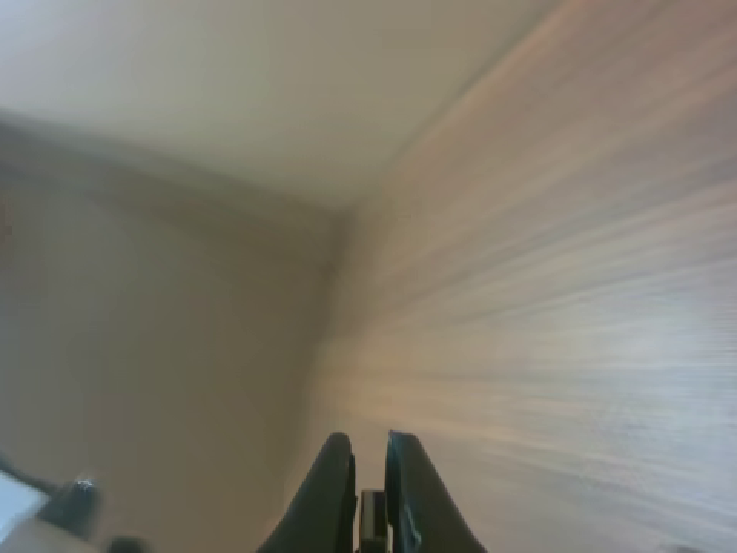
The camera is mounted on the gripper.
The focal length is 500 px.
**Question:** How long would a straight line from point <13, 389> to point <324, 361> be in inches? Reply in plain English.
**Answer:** Somewhere around 20.2 inches.

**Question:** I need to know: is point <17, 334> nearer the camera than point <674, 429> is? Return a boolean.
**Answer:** False

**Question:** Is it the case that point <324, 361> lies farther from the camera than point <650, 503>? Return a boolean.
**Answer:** True

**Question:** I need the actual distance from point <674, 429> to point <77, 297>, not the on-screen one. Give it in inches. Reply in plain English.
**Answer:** They're about 35.9 inches apart.

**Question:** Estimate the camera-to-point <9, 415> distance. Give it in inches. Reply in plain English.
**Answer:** It's roughly 32.1 inches from the lens.

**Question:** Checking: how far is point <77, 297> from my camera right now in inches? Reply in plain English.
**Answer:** That's 34.2 inches.

